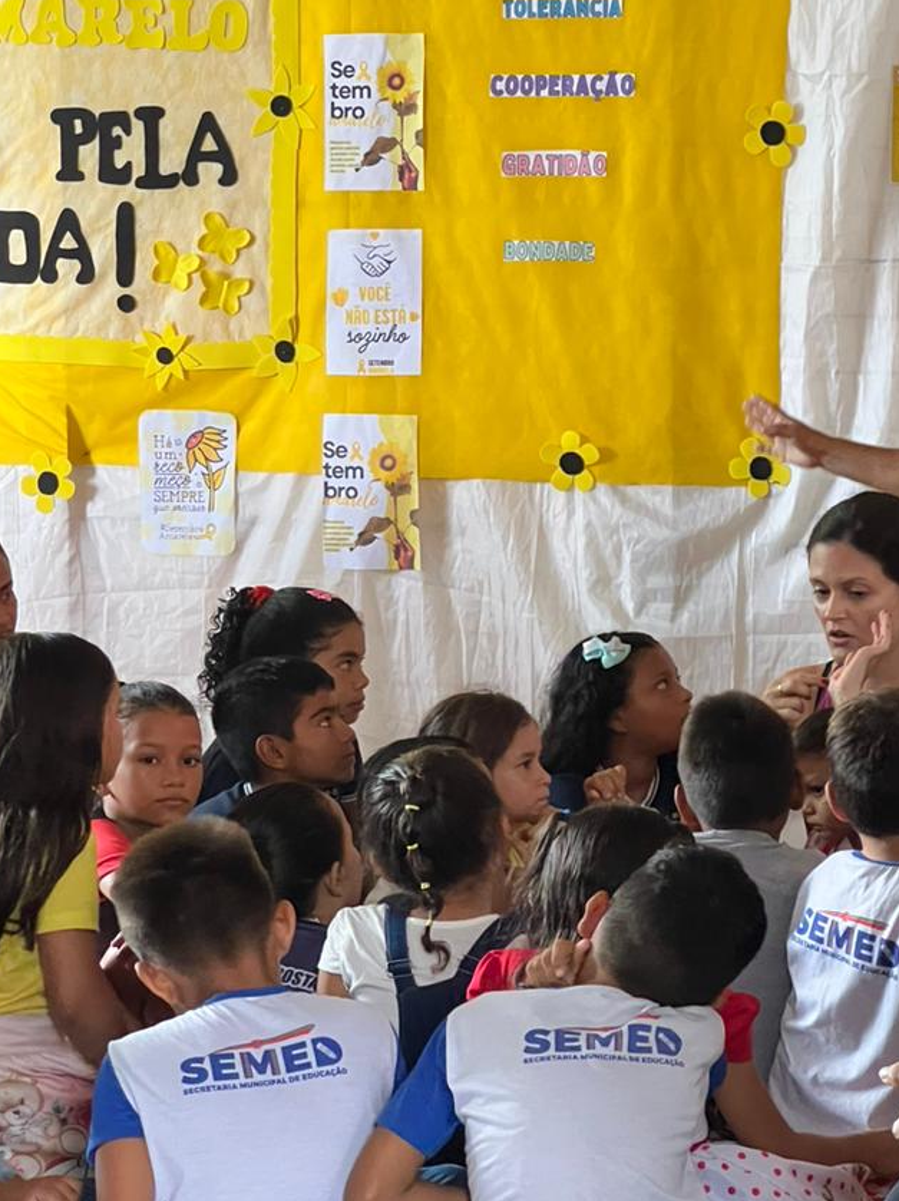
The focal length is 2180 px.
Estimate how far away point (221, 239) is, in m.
5.176
